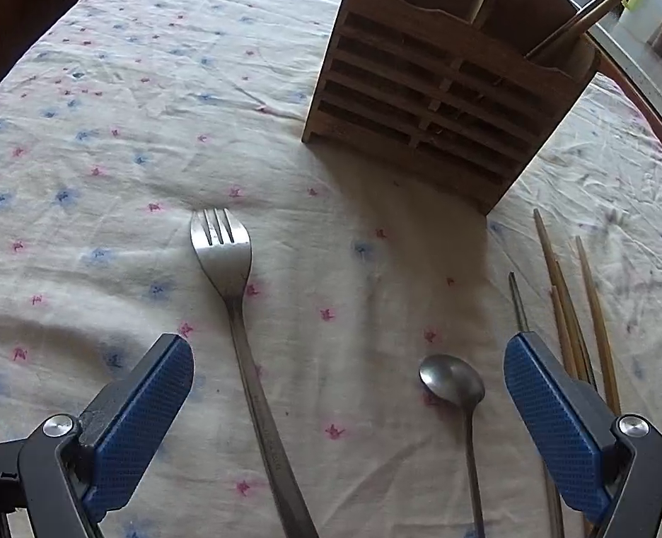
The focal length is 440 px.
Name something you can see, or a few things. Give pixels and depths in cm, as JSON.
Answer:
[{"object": "silver fork", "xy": [253, 384], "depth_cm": 18.3}, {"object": "floral tablecloth", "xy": [83, 150], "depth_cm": 22.0}, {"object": "spoon", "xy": [455, 384], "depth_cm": 20.7}, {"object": "wooden utensil holder", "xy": [448, 87], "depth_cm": 22.6}]

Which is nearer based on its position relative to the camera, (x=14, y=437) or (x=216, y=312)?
(x=14, y=437)

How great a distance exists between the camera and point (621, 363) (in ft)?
0.817

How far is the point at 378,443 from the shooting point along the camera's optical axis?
0.600ft

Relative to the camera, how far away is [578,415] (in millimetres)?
76

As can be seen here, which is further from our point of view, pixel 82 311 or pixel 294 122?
pixel 294 122

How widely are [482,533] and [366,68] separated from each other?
251 millimetres

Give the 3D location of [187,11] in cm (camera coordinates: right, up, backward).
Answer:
(-13.6, 23.2, -33.5)

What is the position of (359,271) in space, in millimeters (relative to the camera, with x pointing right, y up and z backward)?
(15, -2, -232)

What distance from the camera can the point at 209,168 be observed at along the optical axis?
0.240 meters

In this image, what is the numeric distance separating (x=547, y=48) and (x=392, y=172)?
0.133 m

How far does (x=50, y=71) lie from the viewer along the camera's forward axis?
0.811 ft

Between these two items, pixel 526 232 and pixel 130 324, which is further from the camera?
pixel 526 232

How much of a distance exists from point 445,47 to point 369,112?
6.3 centimetres

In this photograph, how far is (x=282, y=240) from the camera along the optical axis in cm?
22.9

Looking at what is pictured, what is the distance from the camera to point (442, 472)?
18.3cm

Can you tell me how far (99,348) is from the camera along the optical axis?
16.8 centimetres

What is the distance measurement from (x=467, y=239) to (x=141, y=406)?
0.230 m
